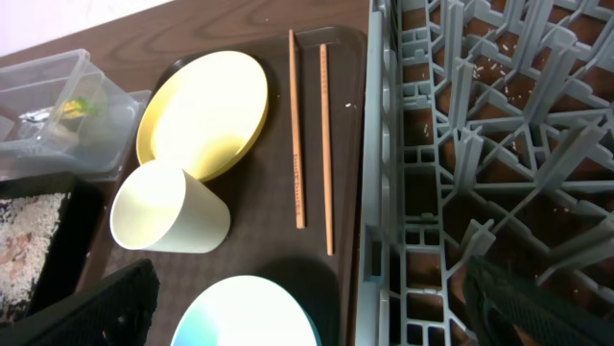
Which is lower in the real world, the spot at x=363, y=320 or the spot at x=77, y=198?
spot at x=77, y=198
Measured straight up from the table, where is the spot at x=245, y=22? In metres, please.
0.000
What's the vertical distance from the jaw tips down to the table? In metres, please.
0.166
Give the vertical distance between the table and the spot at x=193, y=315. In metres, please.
0.047
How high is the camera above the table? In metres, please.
0.260
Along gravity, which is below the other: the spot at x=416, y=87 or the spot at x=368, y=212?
spot at x=416, y=87
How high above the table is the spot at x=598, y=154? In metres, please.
0.016
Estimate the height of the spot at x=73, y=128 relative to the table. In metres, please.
0.074
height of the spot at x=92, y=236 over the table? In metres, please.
0.000
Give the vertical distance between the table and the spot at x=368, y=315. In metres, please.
0.095
